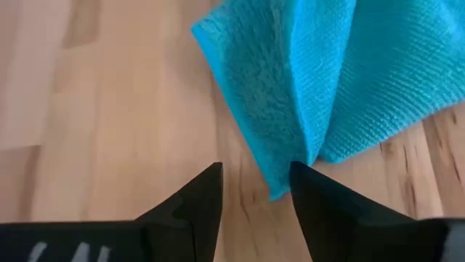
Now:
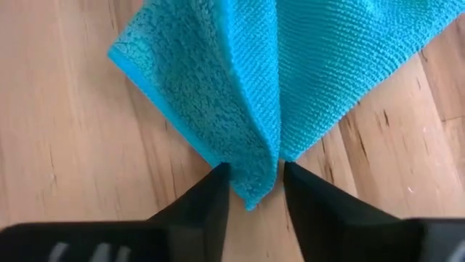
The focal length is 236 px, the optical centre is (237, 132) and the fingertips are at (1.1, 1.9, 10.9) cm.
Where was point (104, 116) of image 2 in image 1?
[185, 104]
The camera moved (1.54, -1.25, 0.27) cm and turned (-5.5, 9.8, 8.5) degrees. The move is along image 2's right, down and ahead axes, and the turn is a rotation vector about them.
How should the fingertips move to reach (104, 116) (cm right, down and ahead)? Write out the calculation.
Same point in image 1: (185, 104)
Lens distortion: small
Corrected for the turn = (185, 104) rotated by (5.5, -9.8, -8.5) degrees = (134, 90)
Disparity in x = 134 - 104 = 30 px
Pixels from centre = 134 - 237 = -103 px
Depth = (focal length · move right - pixels from centre · move ahead) / disparity = (236 · 1.54 - (-103) · 0.27) / 30 = (363.44 - (-27.81)) / 30 = 391.25 / 30 = 13.0 cm
Right of the camera = (x - centre x) · depth / focal length = (104 - 237) · 13.0 / 236 = -7.3 cm
Down from the camera = (y - centre y) · depth / focal length = (116 - 132) · 13.0 / 236 = -0.9 cm
From the fingertips = (right, down, depth) - fingertips = (-7.3, -0.9, 13.0) - (1.1, 1.9, 10.9) = (-8.4, -2.8, 2.1) cm
Between the fingers? no
